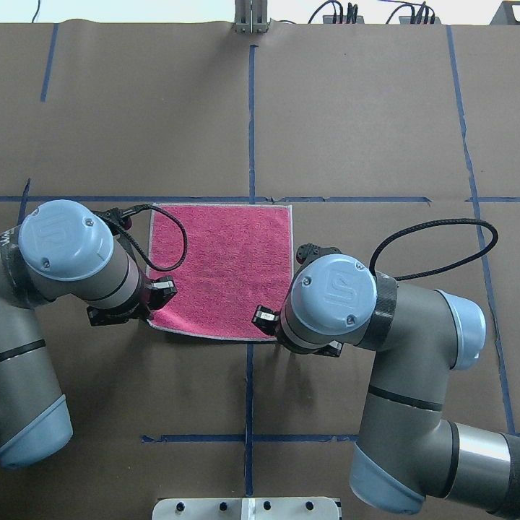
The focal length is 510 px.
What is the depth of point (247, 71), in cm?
99.1
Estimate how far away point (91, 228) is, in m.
0.473
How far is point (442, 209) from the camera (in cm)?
89.4
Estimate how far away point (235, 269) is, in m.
0.845
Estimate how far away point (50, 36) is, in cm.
102.1
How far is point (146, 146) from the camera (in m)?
0.934
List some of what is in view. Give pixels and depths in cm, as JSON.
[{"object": "pink towel white edge", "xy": [240, 258], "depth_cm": 85.3}, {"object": "aluminium profile post", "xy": [250, 16], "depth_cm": 99.2}]
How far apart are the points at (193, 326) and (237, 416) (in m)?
0.155
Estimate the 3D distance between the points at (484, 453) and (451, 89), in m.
0.738
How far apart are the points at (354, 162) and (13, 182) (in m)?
0.615
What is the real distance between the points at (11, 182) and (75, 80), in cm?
23.8
